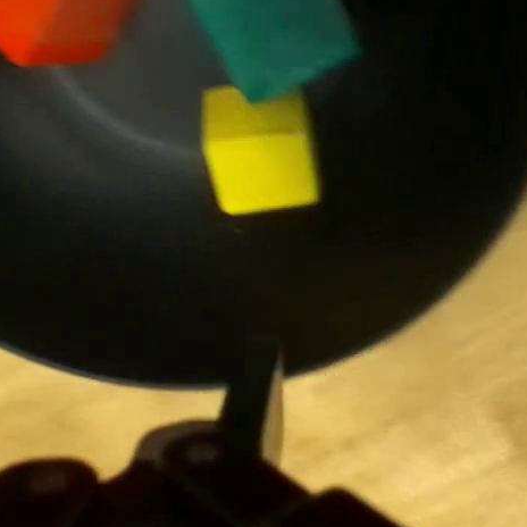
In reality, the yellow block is 3cm wide.
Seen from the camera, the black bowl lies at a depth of 24cm.
